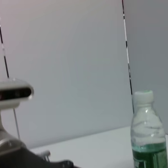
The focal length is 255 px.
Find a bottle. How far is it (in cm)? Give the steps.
Pixel: (149, 147)
Opposite edges: (131, 146), (166, 142)
Apparent span = √((166 - 131)² + (146 - 142)²) = 35 px
Real span ≈ 5.8 cm
Distance = focal length · real span / apparent span = 255 · 5.8 / 35 = 42.3 cm
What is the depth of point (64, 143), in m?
0.817
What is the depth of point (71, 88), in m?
0.847
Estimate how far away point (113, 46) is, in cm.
89.0
